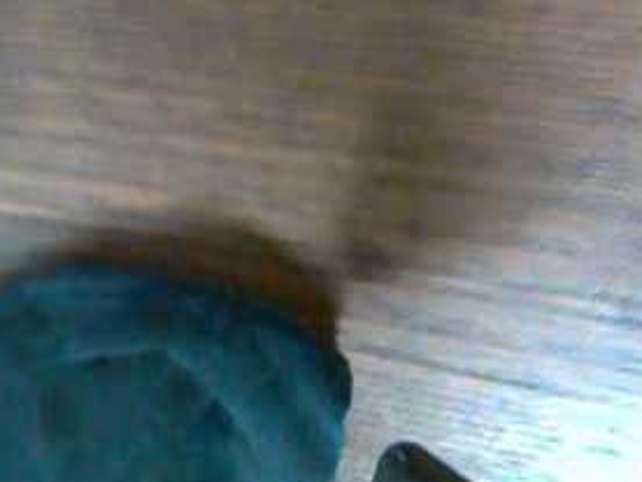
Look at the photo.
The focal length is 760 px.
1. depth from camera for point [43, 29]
4.7 inches
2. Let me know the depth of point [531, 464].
5.0 inches
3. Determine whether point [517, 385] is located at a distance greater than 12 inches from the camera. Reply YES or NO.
NO
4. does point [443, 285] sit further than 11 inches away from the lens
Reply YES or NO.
NO
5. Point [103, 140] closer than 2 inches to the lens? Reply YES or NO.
NO
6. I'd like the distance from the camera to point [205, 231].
4.9 inches
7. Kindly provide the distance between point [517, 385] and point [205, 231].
2.1 inches
